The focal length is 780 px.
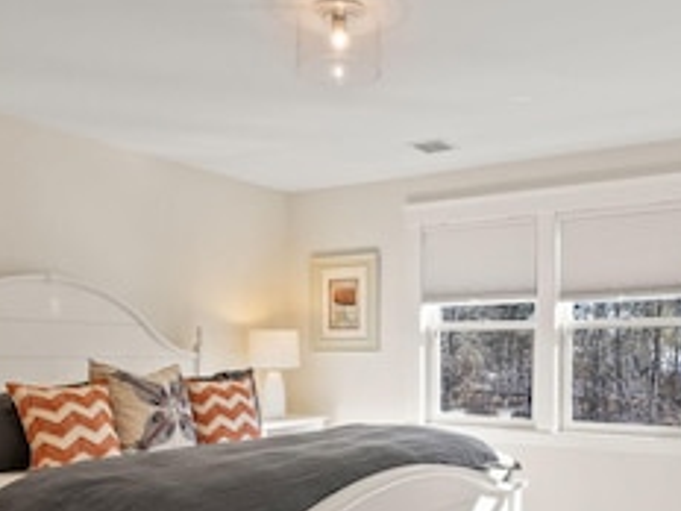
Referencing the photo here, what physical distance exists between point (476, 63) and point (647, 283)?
1739mm

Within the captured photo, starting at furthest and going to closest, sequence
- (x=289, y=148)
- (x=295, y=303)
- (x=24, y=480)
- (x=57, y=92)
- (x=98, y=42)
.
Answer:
1. (x=295, y=303)
2. (x=289, y=148)
3. (x=57, y=92)
4. (x=98, y=42)
5. (x=24, y=480)

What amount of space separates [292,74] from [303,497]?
6.20ft

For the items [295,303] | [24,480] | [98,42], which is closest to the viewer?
[24,480]

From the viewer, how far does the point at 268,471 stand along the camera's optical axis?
2.47 m

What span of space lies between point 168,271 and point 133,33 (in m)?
2.03

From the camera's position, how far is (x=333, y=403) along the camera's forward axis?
5.44m

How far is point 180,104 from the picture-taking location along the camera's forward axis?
3.94m

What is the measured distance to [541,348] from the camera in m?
4.53

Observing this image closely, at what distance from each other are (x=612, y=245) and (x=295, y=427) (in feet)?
7.28

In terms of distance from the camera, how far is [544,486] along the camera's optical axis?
14.5ft

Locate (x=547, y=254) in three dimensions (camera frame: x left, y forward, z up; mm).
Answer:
(-1253, 4573, -6)

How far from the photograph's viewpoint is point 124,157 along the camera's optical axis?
189 inches

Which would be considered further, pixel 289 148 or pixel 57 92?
pixel 289 148

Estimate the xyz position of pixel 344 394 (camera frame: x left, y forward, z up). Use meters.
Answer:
(-0.05, 5.38, -0.99)

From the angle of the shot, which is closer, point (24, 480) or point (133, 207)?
point (24, 480)

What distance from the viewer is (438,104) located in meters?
3.78

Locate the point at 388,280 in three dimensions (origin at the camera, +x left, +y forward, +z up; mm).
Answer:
(-351, 5233, -191)

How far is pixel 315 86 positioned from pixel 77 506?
210 cm

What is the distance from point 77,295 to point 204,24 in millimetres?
1900

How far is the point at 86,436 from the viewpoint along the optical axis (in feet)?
11.1

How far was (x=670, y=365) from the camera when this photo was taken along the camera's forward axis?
162 inches
